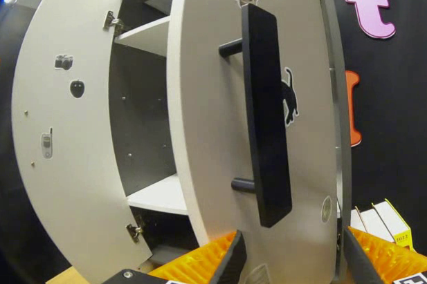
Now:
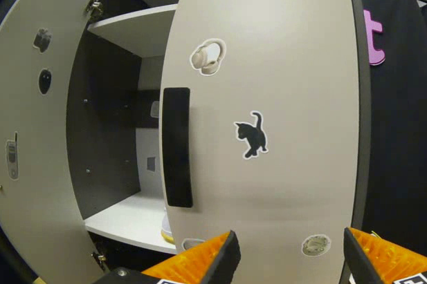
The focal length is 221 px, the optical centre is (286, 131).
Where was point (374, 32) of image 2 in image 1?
[380, 8]
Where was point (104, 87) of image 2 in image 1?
[137, 86]
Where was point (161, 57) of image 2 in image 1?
hidden
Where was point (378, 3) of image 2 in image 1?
out of view
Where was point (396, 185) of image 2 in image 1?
[419, 156]
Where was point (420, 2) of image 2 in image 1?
out of view
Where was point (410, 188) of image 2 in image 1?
out of view
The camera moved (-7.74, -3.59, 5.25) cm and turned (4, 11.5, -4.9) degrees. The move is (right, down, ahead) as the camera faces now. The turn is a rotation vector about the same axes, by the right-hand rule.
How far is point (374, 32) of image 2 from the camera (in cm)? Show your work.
Match in image 1: (380, 8)
Lens distortion: too large to triangulate
Estimated depth: about 75.6 cm
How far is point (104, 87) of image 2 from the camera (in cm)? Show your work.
Match in image 1: (137, 86)
Lens distortion: too large to triangulate
Estimated depth: about 37.4 cm
